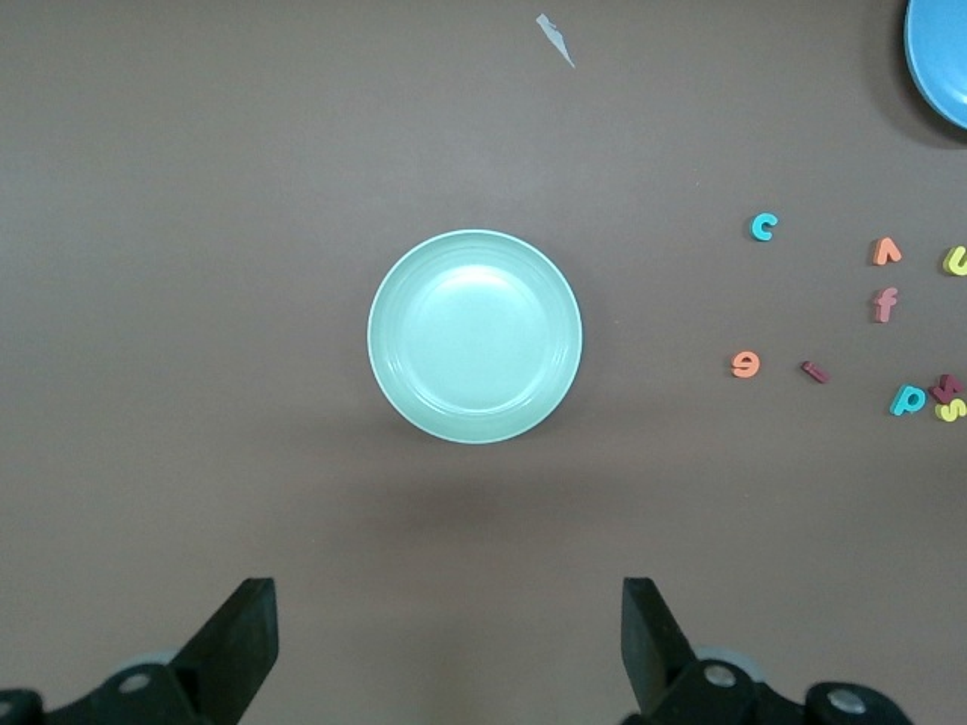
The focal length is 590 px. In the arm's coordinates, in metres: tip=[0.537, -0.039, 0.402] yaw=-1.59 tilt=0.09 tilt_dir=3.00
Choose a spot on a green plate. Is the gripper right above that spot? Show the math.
Green plate: at (475, 336)
Spot straight below the gripper: (481, 361)
Error right in the image: about -0.005 m
Error up in the image: about 0.024 m
Image right, in the arm's axes = (cos(yaw), sin(yaw)) = (cos(-1.59), sin(-1.59)) = (-0.019, -1.000)
Image up, in the arm's axes = (-sin(yaw), cos(yaw)) = (1.000, -0.019)
Move = error right * image right + error up * image up = -0.005 * (-0.019, -1.000) + 0.024 * (1.000, -0.019) = (0.024, 0.005) m
Target = tip + move = (0.537, -0.039) + (0.024, 0.005) = (0.561, -0.034) m
Length of the move = sqrt(0.024^2 + 0.005^2) = 0.025 m
Lined up (within 0.02 m)? 0.025 >= 0.02, so no
